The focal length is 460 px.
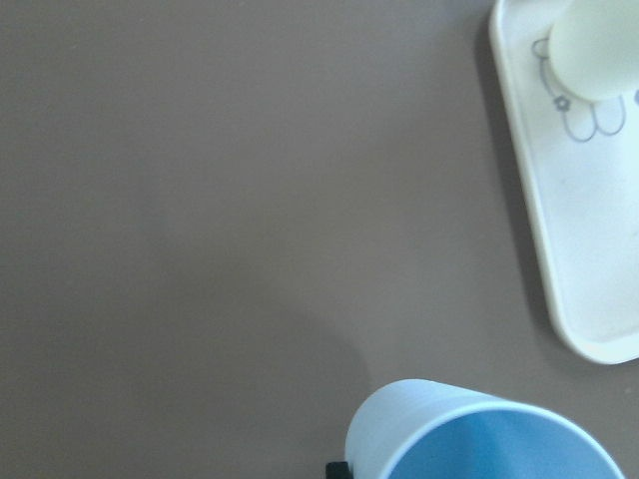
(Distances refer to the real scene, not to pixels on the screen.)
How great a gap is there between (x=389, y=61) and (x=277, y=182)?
0.303 ft

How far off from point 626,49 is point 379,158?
124 mm

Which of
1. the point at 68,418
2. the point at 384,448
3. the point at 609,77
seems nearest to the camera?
the point at 384,448

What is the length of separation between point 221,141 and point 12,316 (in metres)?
0.13

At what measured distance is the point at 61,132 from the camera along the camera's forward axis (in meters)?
0.22

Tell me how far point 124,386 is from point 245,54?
0.577ft

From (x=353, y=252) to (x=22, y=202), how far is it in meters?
0.16

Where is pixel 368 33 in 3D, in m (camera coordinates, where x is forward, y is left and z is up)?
(0.254, -0.027, 0.114)

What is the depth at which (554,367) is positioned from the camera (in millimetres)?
256

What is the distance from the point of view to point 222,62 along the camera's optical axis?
23.9 cm

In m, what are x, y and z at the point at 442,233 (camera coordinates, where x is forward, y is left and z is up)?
(0.252, -0.067, 0.005)

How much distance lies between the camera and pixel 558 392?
256 mm

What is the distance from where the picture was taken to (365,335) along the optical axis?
241 mm

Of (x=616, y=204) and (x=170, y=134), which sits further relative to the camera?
(x=616, y=204)

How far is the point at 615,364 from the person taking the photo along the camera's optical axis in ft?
0.86

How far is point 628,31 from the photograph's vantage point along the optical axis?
0.21 meters

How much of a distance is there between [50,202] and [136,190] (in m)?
0.04

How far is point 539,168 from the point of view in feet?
0.86

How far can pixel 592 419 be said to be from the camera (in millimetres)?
258

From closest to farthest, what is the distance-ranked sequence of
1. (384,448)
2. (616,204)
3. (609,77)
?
(384,448) < (609,77) < (616,204)

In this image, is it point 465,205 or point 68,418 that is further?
point 465,205

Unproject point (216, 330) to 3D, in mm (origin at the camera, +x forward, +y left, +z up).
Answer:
(228, 51, -44)

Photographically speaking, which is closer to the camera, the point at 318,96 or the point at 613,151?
the point at 318,96
